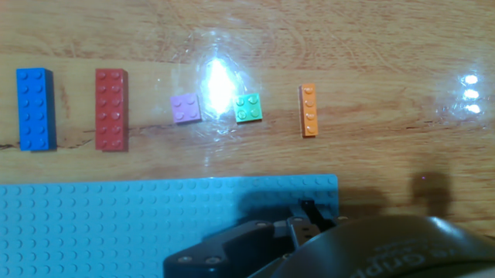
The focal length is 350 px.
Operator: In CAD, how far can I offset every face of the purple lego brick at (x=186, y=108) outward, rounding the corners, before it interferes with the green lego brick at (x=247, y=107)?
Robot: ~2 cm
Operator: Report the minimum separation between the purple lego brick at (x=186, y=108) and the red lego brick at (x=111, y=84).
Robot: ~3 cm
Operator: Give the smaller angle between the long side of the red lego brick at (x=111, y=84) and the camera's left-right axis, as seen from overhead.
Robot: ~90°
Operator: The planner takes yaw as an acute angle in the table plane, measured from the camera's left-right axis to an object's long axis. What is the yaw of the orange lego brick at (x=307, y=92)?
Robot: ~87°
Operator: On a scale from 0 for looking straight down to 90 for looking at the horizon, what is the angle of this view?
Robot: ~2°
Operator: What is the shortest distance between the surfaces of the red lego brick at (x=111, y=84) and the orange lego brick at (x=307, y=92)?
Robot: ~11 cm
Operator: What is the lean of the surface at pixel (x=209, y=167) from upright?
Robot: ~90°
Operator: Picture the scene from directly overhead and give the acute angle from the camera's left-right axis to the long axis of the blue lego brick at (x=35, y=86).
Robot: ~87°
